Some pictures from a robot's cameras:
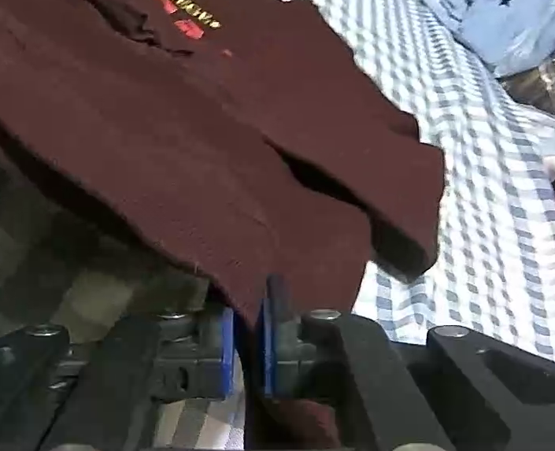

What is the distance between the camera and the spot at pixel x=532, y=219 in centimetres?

71.7 cm

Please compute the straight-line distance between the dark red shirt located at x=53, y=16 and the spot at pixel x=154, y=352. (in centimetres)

24.7 cm

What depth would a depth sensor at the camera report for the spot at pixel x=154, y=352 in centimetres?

9.0 cm

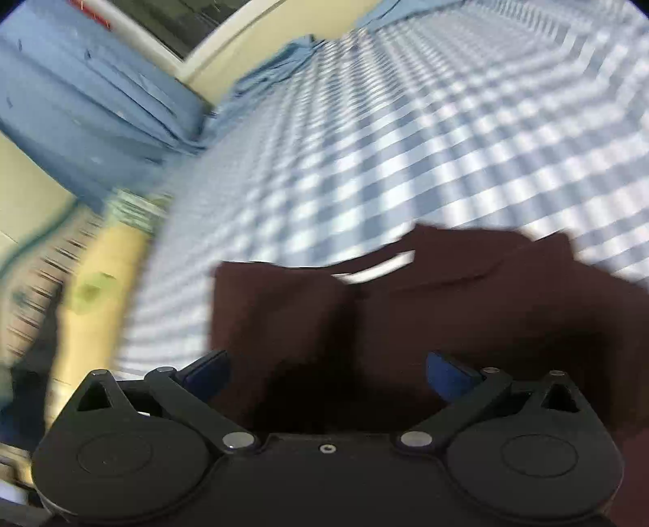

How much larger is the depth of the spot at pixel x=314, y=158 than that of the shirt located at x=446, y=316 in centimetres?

23.2 cm

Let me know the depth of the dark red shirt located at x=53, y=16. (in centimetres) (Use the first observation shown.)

27.8 cm

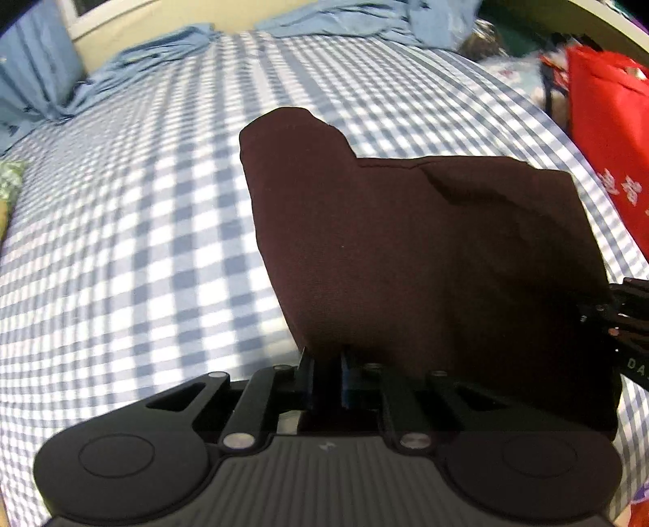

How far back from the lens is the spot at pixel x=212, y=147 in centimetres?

41.6 cm

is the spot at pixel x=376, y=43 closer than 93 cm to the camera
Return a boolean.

true

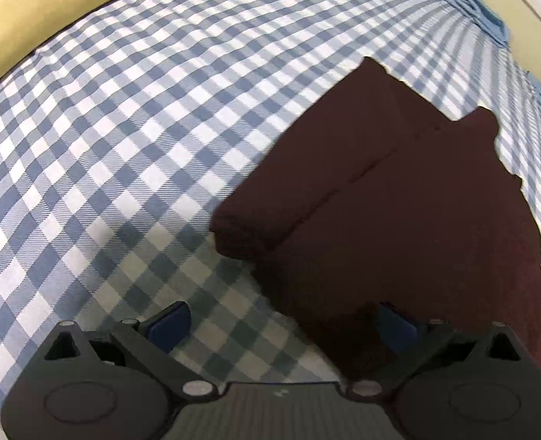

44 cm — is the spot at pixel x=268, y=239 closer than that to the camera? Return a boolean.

true

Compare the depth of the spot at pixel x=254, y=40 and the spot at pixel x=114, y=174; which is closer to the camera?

the spot at pixel x=114, y=174

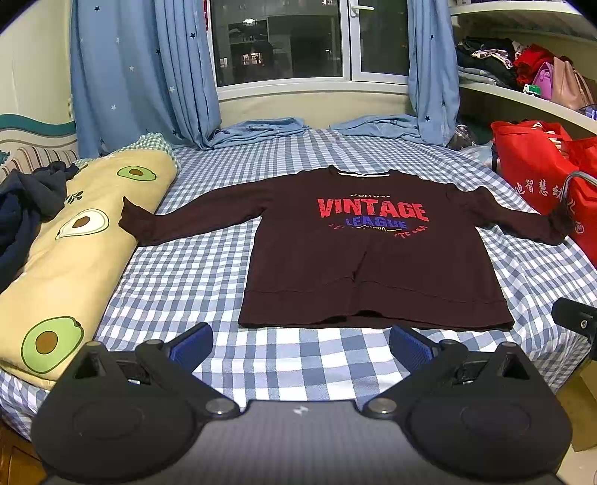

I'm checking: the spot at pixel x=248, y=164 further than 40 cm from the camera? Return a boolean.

true

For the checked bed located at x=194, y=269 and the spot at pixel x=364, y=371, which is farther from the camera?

the checked bed located at x=194, y=269

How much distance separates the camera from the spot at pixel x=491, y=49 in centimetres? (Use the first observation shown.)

113.9 cm

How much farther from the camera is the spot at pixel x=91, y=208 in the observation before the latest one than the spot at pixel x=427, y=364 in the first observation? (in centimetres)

6.8 cm

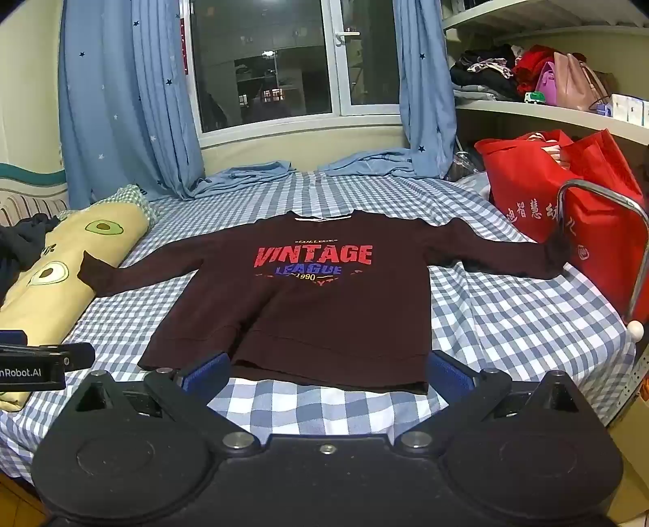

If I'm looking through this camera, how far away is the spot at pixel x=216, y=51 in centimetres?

127.1 cm

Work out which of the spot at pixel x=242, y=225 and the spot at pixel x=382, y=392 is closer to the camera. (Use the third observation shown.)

the spot at pixel x=382, y=392

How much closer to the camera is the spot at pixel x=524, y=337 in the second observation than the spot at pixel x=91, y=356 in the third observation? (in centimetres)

12.2 cm

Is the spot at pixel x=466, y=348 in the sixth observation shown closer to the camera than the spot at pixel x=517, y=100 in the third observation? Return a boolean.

true

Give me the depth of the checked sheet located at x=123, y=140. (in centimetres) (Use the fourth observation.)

17.8 cm

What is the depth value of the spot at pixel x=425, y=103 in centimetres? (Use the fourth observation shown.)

26.3 cm

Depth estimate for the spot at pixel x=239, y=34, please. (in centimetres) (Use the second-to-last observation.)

118.6 cm

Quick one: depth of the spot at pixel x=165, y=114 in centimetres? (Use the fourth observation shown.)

19.3 cm

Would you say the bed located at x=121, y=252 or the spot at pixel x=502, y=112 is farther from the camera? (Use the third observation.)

the spot at pixel x=502, y=112

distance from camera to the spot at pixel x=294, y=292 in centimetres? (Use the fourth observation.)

16.3 cm

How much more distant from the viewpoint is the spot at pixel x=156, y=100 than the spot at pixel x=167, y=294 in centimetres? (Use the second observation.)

24.1 cm

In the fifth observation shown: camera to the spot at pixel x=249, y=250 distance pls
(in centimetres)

57.5 cm

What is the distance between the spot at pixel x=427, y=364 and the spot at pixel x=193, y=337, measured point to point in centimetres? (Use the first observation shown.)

4.3 cm

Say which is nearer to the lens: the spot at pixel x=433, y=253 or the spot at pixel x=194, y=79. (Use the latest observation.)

the spot at pixel x=433, y=253

